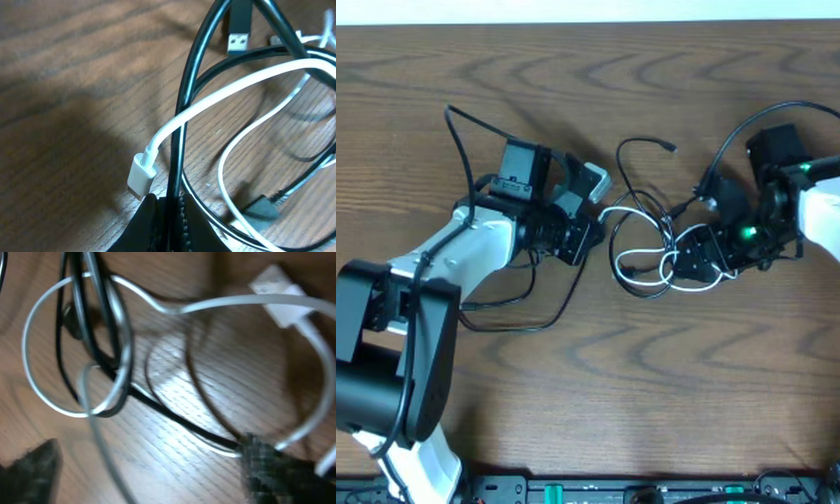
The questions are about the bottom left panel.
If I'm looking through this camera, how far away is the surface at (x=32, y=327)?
19 cm or so.
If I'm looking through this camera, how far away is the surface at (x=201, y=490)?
16 cm or so.
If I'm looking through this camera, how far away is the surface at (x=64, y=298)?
16 cm or so.
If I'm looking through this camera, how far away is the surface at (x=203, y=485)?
16 cm or so.
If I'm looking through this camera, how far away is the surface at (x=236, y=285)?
11 cm or so.
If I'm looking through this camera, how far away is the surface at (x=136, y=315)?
14 cm or so.
